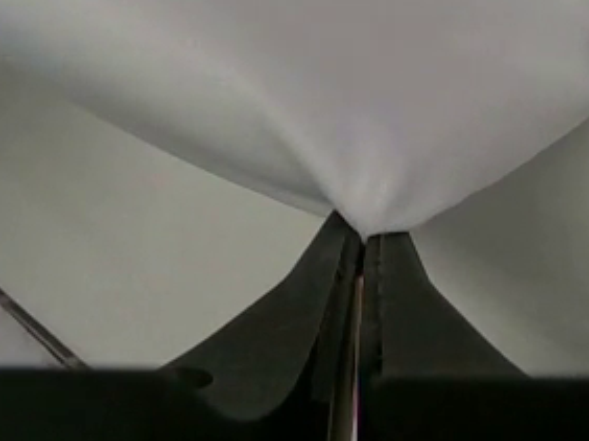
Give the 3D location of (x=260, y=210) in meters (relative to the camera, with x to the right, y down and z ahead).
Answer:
(-0.013, -0.005, 0.344)

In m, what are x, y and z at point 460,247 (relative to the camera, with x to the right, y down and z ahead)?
(0.061, 0.010, 0.297)

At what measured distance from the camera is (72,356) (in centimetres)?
40.9

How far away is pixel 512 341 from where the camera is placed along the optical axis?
0.950 ft

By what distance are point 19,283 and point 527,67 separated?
0.287 m

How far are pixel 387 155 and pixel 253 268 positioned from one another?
0.712ft

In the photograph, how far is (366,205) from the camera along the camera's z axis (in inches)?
5.17

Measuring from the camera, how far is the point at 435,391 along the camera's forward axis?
0.112ft

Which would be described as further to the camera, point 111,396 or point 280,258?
point 280,258

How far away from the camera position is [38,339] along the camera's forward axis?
419mm

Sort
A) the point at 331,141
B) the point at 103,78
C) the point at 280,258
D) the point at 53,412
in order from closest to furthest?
the point at 53,412 < the point at 331,141 < the point at 103,78 < the point at 280,258

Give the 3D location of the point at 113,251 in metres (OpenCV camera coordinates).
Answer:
(-0.081, 0.013, 0.390)

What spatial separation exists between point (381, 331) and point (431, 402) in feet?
0.184

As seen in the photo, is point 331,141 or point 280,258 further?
point 280,258

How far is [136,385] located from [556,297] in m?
0.263

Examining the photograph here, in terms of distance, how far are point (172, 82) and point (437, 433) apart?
0.413ft

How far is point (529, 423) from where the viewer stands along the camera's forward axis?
0.033m

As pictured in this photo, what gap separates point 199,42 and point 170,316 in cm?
23.9

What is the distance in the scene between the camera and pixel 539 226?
0.920 ft

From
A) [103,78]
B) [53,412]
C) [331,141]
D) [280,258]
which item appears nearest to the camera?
[53,412]

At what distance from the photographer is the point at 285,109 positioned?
0.466ft

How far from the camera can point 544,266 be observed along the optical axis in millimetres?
281
